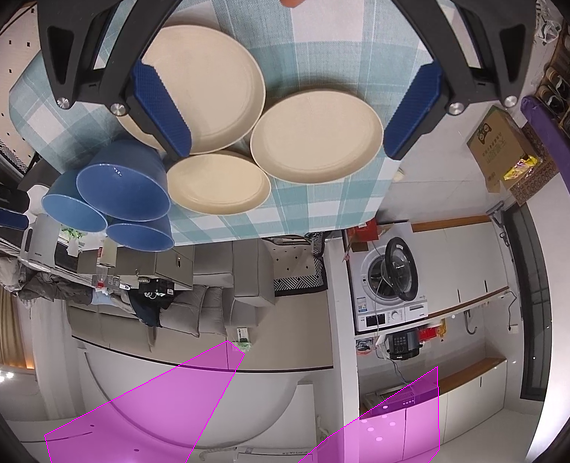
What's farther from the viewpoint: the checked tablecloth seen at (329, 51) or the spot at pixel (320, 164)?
The spot at pixel (320, 164).

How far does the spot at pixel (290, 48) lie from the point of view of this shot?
About 19.3 centimetres.

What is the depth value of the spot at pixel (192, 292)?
About 180.5 centimetres.

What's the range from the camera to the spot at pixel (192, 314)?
About 172.2 centimetres.

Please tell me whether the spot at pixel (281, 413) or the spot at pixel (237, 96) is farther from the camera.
The spot at pixel (281, 413).

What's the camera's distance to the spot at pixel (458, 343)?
About 179.0 centimetres.

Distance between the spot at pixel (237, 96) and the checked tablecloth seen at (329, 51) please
About 12.6 centimetres.

